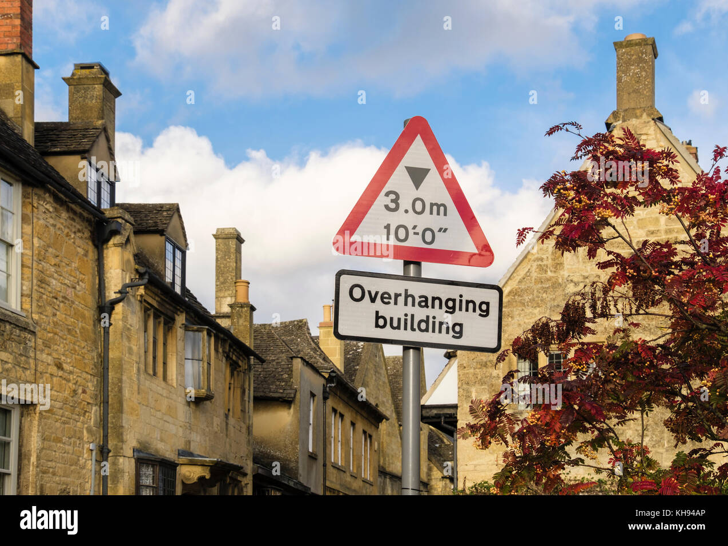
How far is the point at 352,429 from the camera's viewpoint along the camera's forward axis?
39.2 metres

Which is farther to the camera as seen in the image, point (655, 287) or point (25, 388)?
point (25, 388)

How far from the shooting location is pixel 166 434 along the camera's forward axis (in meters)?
20.5

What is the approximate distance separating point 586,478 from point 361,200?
14311mm

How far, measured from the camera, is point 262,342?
3428 centimetres

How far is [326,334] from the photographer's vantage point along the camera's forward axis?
1549 inches

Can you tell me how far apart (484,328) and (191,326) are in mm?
18713

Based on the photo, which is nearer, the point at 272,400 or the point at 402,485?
the point at 402,485

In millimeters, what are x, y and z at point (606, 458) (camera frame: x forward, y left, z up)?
(18194, -4395, -3356)

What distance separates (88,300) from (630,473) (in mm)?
10934

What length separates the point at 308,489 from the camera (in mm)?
31154

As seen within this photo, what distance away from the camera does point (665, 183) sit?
18399 millimetres

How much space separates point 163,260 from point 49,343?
21.9 ft

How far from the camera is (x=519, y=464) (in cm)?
921

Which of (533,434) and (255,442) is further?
(255,442)

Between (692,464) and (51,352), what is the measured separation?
34.5ft

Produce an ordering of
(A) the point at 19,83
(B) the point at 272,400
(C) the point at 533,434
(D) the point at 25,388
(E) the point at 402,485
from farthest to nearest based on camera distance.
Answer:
(B) the point at 272,400 > (A) the point at 19,83 > (D) the point at 25,388 > (C) the point at 533,434 > (E) the point at 402,485

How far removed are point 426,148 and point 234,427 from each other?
22.1 meters

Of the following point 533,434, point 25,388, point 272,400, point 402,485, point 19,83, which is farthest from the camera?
point 272,400

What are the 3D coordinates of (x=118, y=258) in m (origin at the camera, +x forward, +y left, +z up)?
(18.12, 4.43, 0.26)

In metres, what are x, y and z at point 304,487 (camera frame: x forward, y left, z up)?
(30.54, 1.81, -6.52)

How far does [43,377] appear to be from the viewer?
15.3 meters

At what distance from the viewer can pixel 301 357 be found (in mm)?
32278
